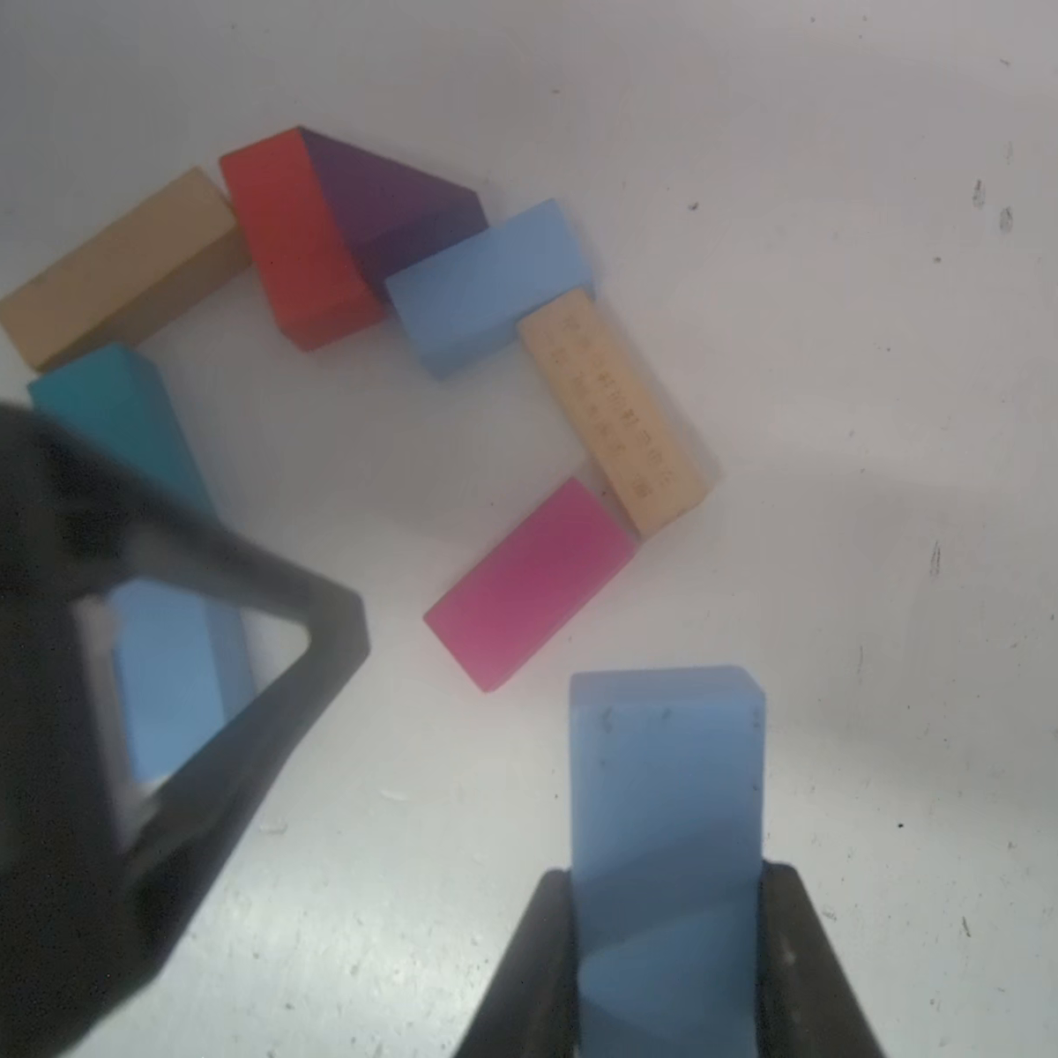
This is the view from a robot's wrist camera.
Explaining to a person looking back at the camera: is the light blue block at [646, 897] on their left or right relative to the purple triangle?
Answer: Left
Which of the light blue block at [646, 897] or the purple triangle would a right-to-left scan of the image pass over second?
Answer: The purple triangle
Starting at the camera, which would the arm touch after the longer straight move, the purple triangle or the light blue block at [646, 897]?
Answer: The purple triangle
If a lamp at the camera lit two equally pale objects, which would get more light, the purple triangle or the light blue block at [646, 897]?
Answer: The light blue block
